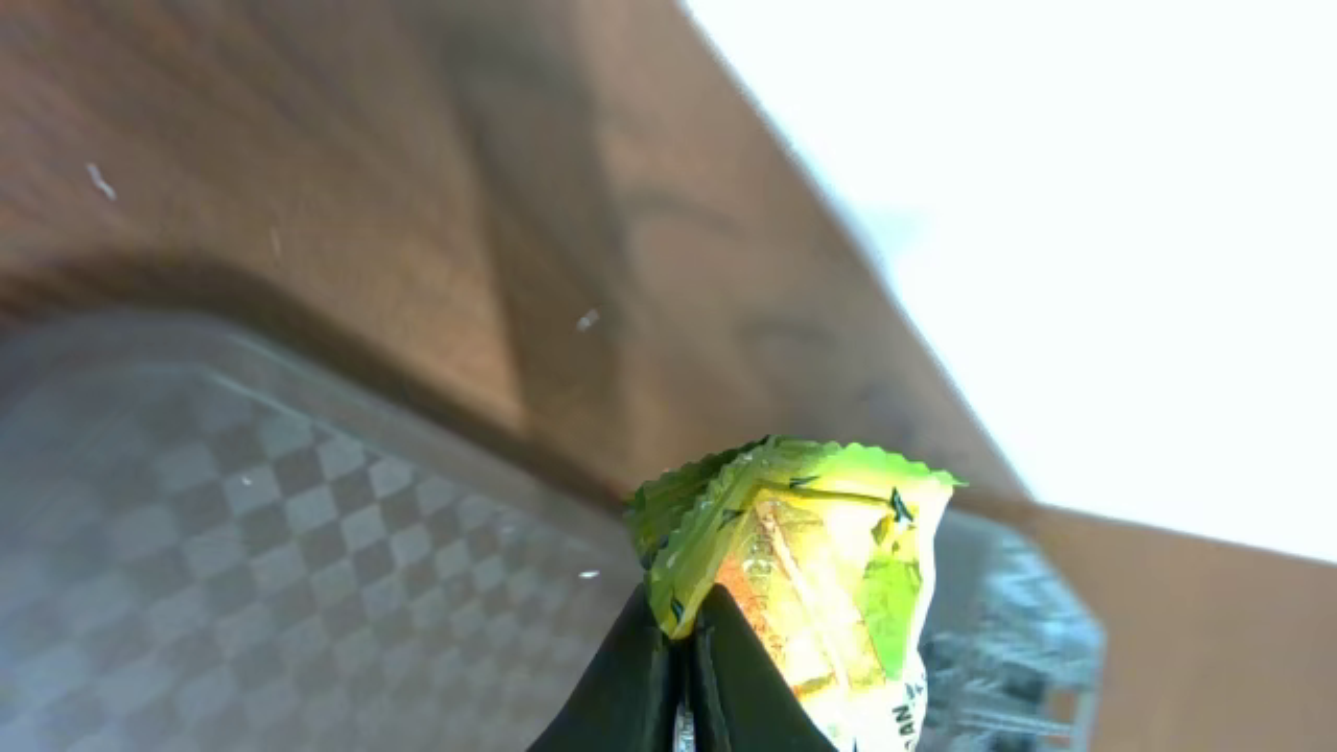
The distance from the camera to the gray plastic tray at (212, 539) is 18.3 cm.
